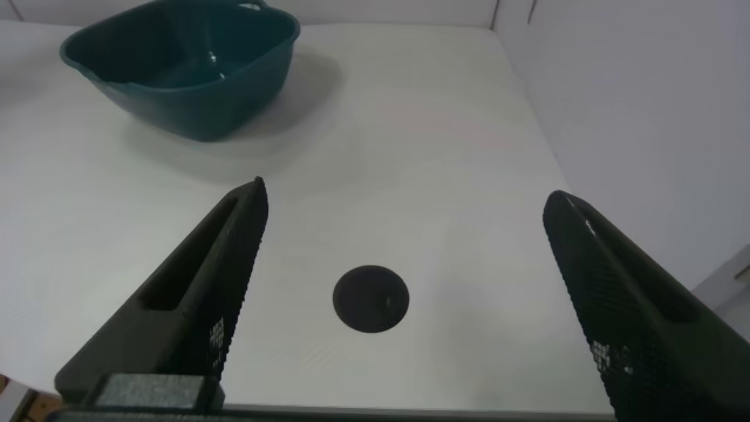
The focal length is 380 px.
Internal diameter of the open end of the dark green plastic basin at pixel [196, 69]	209 millimeters
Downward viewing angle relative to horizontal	47 deg
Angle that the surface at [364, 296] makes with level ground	0 deg
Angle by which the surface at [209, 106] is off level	65 deg
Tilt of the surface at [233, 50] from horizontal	73 deg
